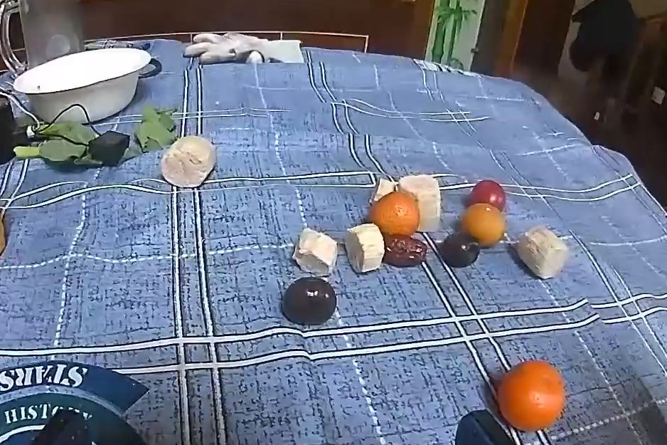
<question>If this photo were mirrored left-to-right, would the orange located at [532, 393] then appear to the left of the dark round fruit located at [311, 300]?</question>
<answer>Yes</answer>
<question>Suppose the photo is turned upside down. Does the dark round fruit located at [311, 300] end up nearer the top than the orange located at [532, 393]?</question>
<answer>No</answer>
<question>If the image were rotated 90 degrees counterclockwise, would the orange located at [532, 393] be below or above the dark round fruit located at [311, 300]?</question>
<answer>Above</answer>
